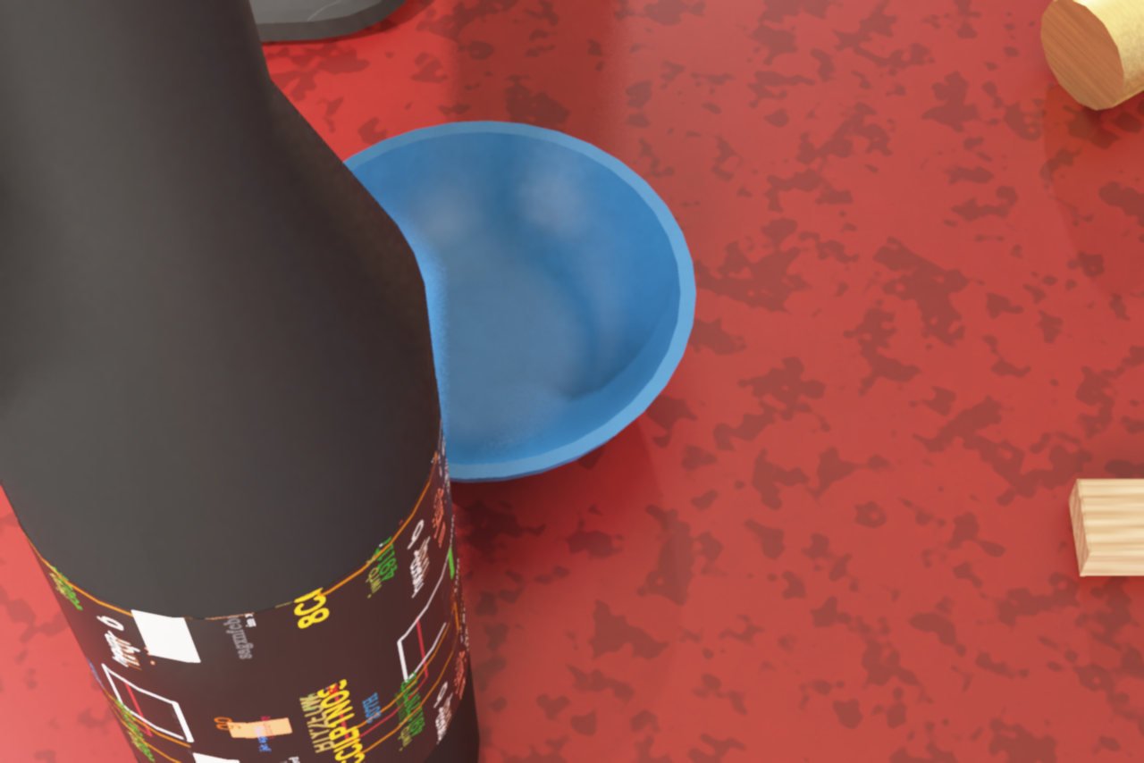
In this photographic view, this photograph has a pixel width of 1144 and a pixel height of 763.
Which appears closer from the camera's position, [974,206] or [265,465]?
[265,465]

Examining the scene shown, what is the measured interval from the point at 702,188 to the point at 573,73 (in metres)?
0.044

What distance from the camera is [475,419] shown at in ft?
1.336

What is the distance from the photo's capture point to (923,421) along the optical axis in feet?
1.348

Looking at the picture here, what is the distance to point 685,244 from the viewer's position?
0.403 metres

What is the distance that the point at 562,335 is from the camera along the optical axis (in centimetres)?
41.8

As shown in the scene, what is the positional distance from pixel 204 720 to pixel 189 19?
0.413 ft

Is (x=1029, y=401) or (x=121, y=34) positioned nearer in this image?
(x=121, y=34)

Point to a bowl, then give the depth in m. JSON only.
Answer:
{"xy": [534, 288], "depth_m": 0.425}

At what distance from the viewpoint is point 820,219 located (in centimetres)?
43.9

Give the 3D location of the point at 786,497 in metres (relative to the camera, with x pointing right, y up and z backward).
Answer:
(0.043, -0.023, -0.401)

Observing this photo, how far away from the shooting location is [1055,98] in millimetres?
457

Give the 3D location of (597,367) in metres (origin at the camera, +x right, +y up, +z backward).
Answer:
(0.005, 0.003, -0.412)

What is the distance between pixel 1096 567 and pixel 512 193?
0.464 ft

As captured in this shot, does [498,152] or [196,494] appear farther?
[498,152]

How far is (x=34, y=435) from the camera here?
23.8cm

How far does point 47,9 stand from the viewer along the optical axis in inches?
7.40
